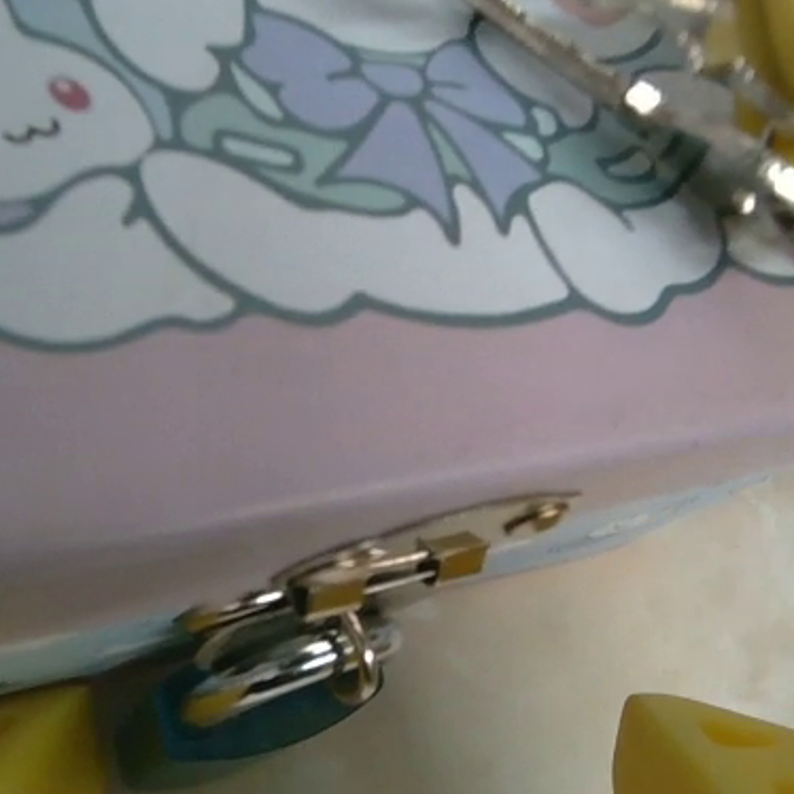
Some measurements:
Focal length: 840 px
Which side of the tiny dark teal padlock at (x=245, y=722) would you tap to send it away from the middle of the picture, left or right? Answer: right
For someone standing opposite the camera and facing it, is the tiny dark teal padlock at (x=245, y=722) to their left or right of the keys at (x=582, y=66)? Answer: right
